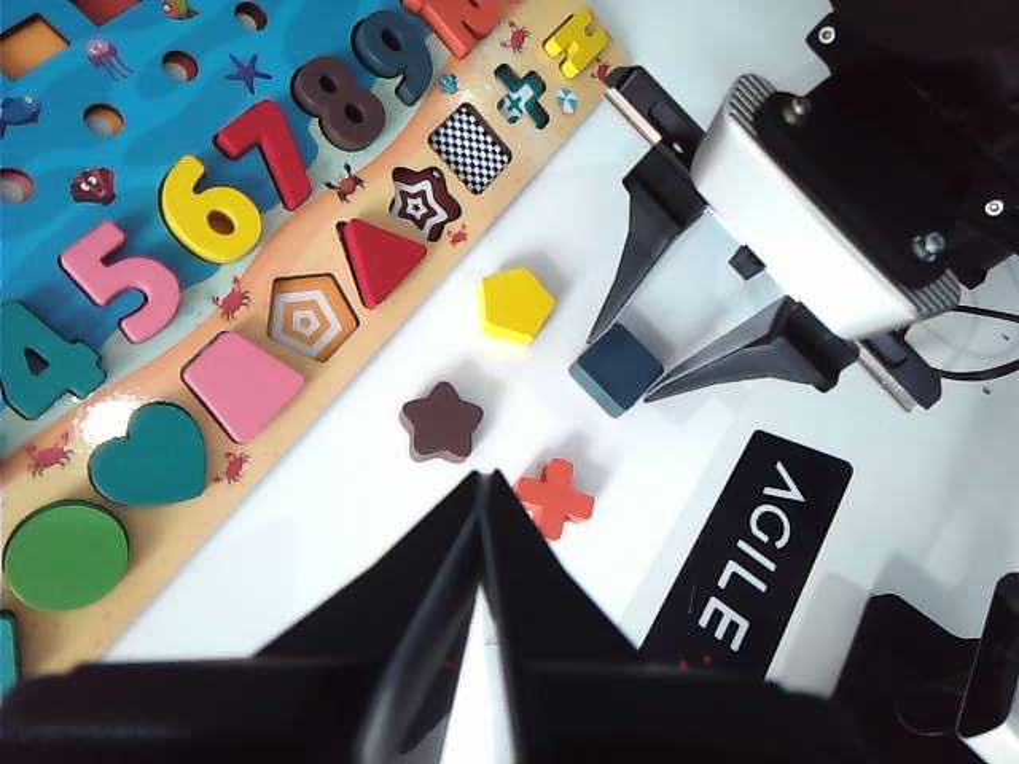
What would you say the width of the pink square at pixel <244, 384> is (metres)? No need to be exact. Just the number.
0.03
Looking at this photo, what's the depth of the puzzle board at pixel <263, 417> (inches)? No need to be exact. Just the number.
10
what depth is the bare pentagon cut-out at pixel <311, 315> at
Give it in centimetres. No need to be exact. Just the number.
29
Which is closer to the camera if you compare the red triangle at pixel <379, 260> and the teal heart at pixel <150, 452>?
teal heart
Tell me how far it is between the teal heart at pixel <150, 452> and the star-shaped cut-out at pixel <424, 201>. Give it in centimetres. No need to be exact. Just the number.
15
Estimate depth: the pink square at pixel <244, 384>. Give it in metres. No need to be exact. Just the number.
0.26
